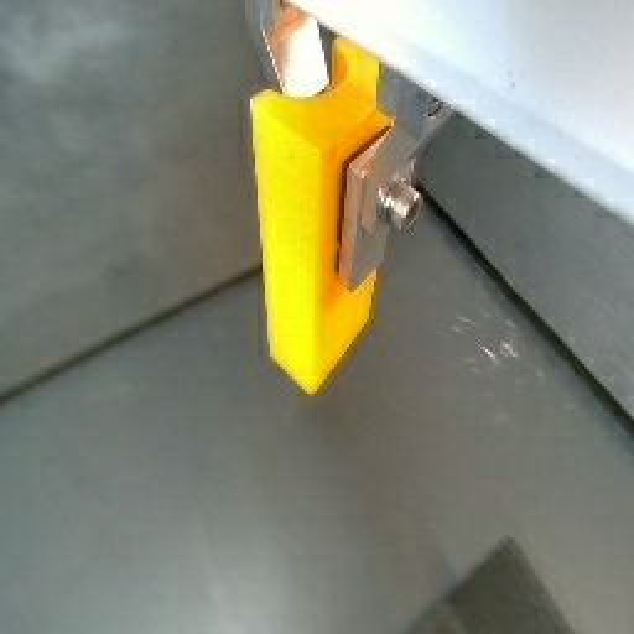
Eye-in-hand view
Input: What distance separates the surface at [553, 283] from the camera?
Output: 27.0 cm
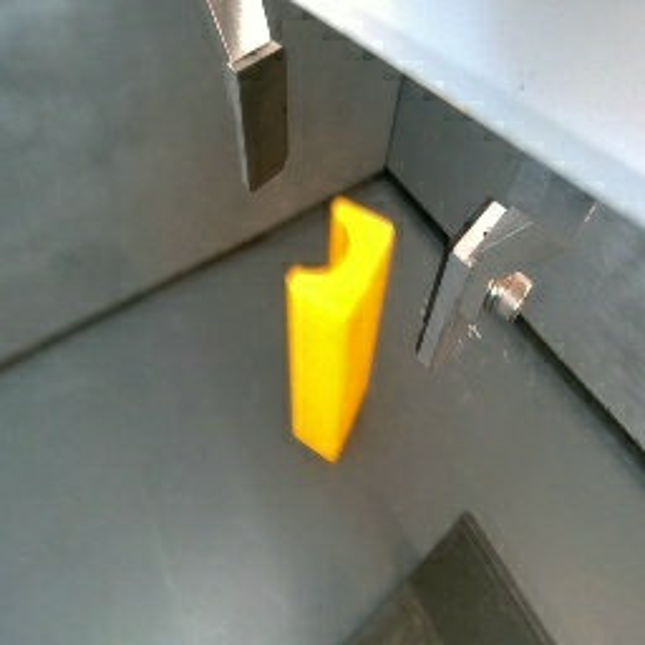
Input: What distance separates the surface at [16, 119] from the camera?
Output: 23.9 cm
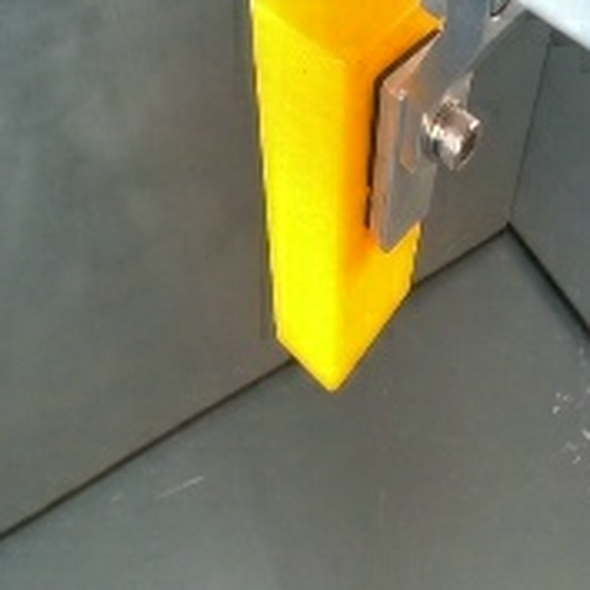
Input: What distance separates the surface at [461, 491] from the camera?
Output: 31.5 cm
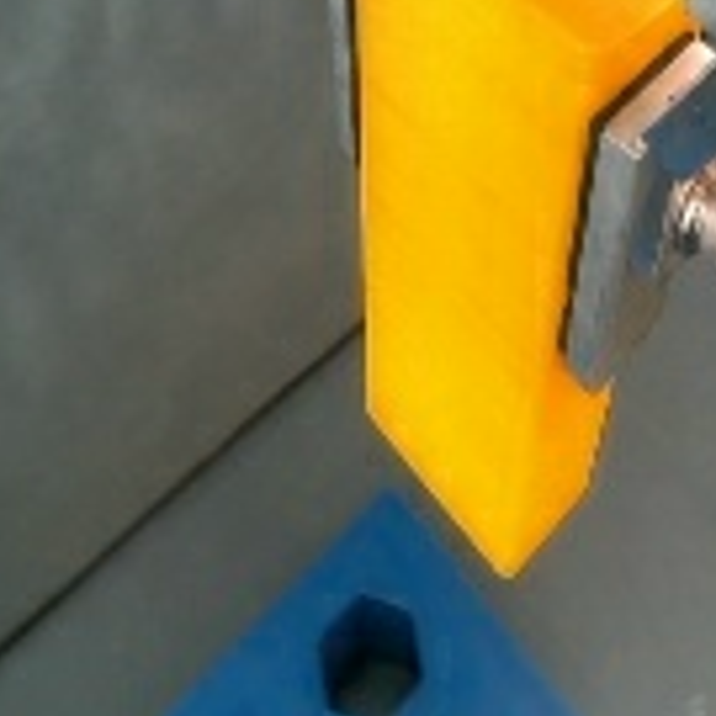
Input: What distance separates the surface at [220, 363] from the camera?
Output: 44.1 cm
